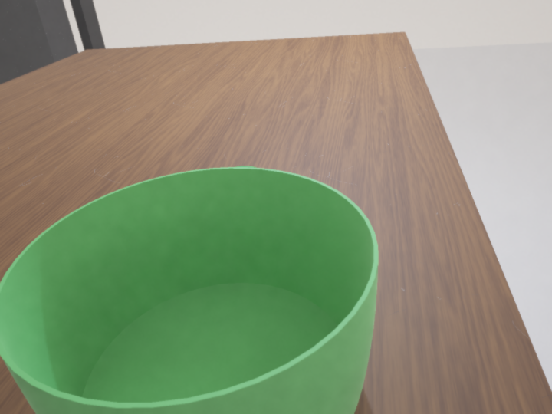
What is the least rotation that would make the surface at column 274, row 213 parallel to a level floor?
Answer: approximately 88 degrees
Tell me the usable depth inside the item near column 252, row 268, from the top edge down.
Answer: approximately 82 millimetres
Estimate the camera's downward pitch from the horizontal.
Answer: approximately 30 degrees
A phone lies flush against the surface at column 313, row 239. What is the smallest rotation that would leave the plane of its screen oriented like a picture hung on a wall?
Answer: approximately 4 degrees
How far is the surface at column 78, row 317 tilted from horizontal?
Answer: approximately 84 degrees
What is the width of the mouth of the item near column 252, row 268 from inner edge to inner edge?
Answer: approximately 158 millimetres
